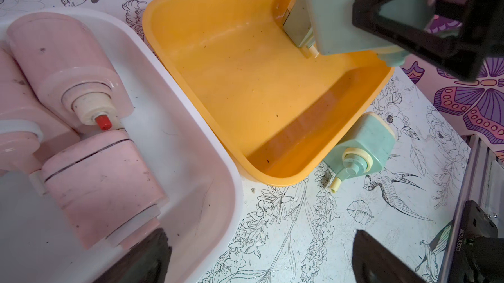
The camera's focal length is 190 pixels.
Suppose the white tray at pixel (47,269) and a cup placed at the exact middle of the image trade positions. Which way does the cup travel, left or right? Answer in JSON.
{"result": "left"}

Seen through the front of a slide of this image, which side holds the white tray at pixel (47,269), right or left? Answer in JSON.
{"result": "left"}

